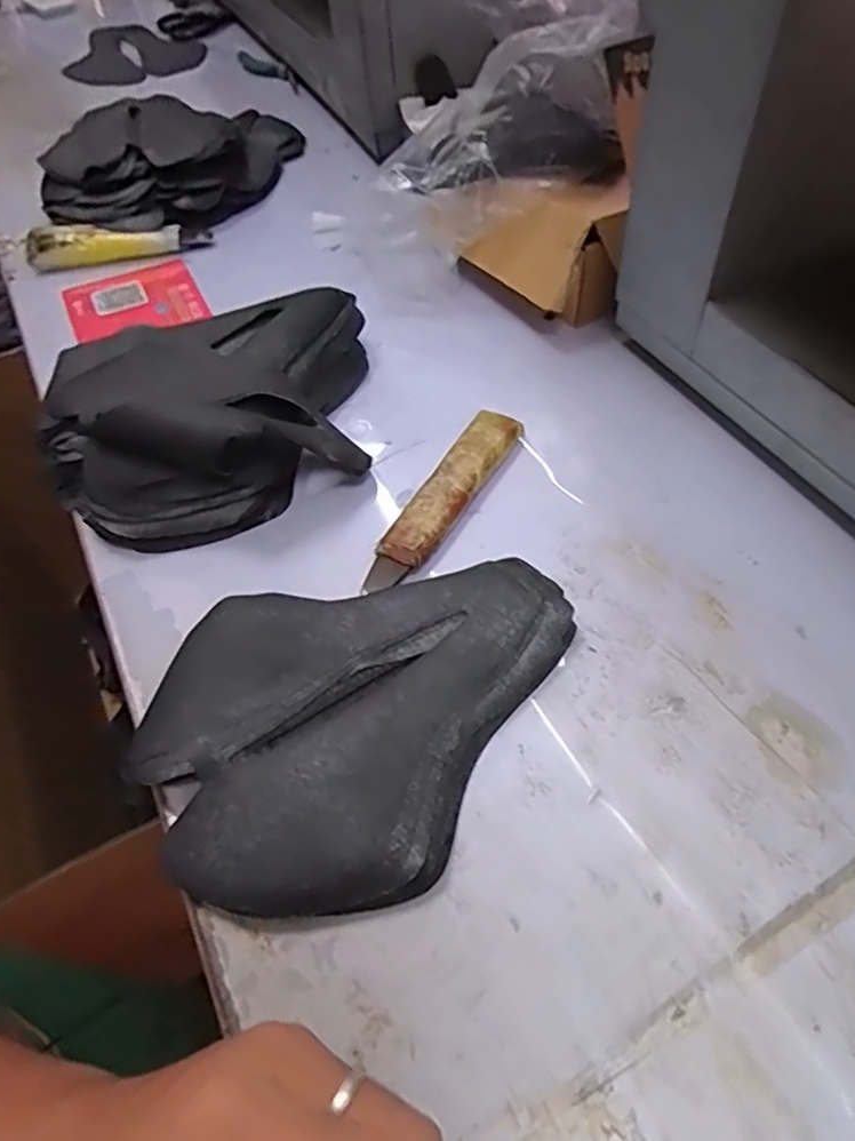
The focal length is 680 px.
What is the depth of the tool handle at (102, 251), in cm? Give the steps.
Opposite edges: (24, 249), (180, 244)
Real size ≈ 15.5 cm
Size in pixels = √((180 − 24)² + (249 − 244)²) = 156 px
Distance from the camera = focal length × real size / size in pixels = 680 × 15.5 / 156 = 67.6 cm
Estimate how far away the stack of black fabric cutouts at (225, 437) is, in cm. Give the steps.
Opposite edges: (40, 441), (367, 373)
Real size ≈ 25.1 cm
Size in pixels = √((367 − 40)² + (441 − 373)²) = 334 px
Distance from the camera = focal length × real size / size in pixels = 680 × 25.1 / 334 = 51.1 cm
